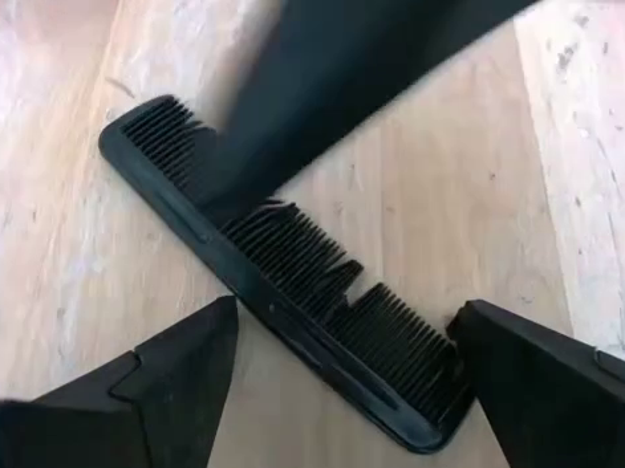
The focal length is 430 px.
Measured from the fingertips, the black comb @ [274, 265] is 2.2 cm away.
